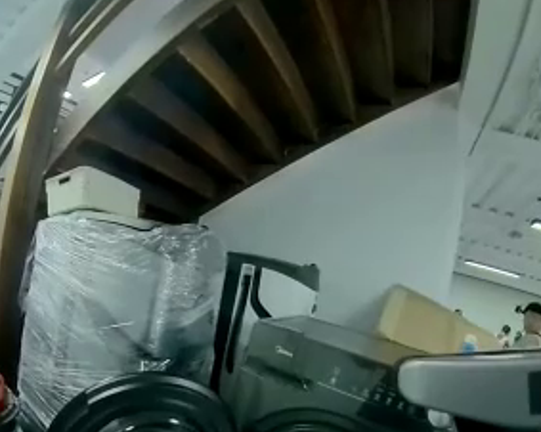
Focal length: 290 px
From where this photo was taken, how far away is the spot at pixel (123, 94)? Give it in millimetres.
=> It's roughly 1099 millimetres from the lens.
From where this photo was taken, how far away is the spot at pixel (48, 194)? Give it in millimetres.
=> It's roughly 917 millimetres from the lens.
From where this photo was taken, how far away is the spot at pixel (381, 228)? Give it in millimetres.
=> It's roughly 1786 millimetres from the lens.
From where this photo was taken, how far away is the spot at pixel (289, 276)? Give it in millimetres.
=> It's roughly 1438 millimetres from the lens.
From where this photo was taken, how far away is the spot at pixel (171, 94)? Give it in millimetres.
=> It's roughly 1335 millimetres from the lens.
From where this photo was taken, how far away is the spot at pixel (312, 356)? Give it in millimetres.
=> It's roughly 635 millimetres from the lens.
